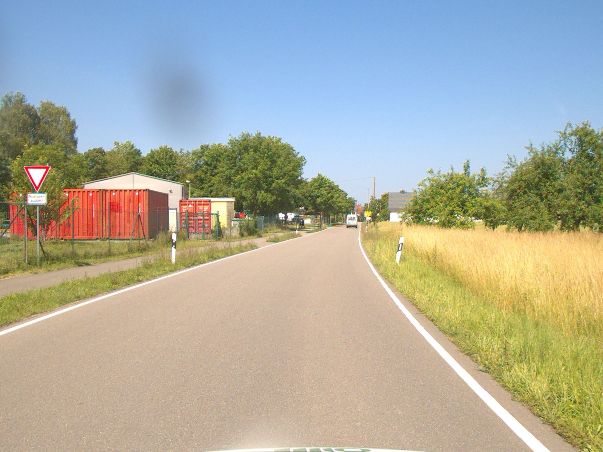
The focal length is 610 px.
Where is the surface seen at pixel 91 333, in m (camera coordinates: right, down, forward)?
(-2.77, 1.36, 7.98)

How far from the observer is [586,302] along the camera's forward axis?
30.2 feet

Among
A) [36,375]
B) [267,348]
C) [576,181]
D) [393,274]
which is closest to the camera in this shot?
[36,375]

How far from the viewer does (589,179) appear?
3983cm

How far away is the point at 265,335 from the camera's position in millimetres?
8055

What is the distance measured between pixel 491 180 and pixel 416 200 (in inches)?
417

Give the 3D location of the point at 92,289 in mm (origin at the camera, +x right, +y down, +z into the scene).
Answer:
(-4309, 1254, 12486)

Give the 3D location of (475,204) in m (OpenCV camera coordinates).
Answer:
(11.78, -1.36, 41.35)

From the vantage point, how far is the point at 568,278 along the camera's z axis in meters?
11.7

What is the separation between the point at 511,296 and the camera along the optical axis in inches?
472

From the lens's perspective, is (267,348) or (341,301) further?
(341,301)

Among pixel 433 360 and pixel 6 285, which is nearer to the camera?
pixel 433 360

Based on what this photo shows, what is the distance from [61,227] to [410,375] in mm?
29540

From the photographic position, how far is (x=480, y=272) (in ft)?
49.3

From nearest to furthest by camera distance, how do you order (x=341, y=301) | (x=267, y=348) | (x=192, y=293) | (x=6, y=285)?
(x=267, y=348)
(x=341, y=301)
(x=192, y=293)
(x=6, y=285)

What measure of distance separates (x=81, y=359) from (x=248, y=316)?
11.2 feet

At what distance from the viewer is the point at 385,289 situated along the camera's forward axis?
13.8 metres

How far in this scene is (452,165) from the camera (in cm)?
4389

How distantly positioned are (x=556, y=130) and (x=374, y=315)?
121 ft

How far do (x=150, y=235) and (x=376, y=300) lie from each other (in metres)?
23.2

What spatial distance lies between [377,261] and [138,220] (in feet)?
54.0

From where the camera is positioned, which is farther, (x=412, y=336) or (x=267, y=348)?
(x=412, y=336)

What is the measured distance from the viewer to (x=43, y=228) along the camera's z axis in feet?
106
